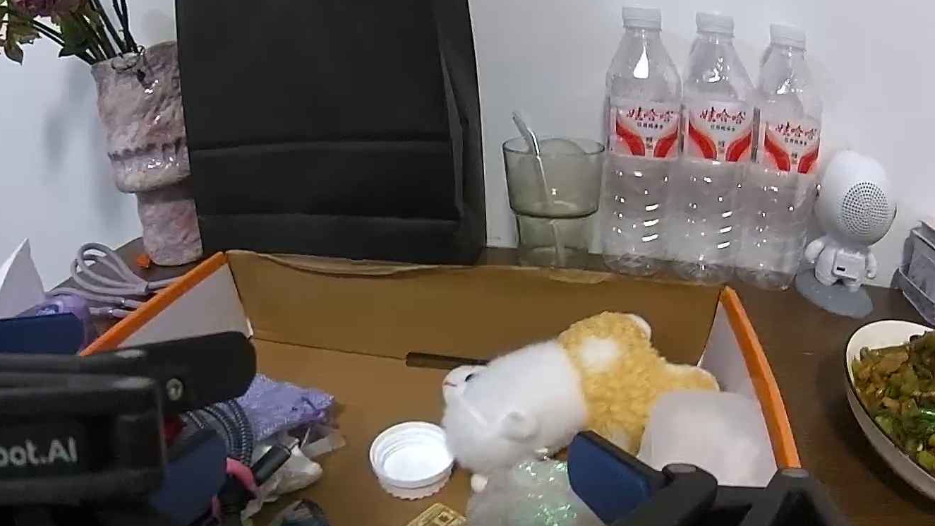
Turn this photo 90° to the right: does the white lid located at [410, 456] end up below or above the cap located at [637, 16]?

above

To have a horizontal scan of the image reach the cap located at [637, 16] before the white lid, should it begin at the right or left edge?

right

